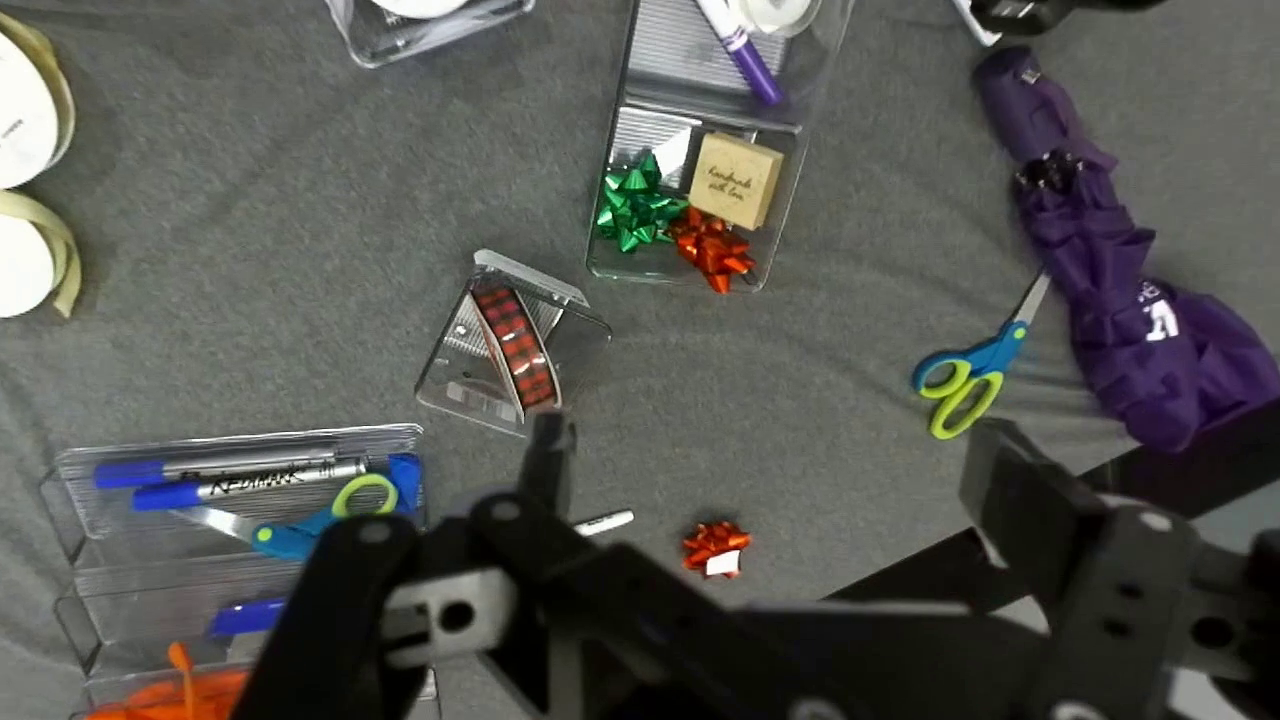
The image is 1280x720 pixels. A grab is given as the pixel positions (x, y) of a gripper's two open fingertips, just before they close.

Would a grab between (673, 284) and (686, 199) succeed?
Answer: Yes

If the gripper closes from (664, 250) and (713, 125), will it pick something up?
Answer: Yes

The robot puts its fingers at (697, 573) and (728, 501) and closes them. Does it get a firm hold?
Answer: Yes

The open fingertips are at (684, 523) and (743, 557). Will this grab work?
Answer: Yes

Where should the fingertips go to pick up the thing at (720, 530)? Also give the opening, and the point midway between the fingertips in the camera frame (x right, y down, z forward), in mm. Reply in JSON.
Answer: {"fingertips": [[674, 554], [754, 521]], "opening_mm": 81, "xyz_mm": [71, 164, 691]}

